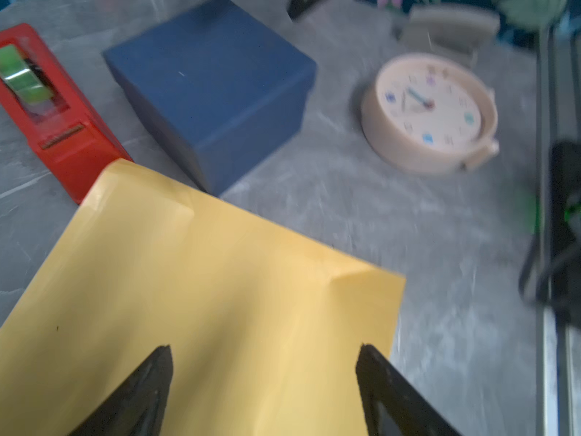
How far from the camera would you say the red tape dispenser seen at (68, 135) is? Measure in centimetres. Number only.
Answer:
18.2
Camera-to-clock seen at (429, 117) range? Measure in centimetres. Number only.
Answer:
25.2
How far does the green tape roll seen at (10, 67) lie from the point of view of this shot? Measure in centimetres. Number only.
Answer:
19.3
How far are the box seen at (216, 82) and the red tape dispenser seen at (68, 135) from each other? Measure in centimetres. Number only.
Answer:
11.7
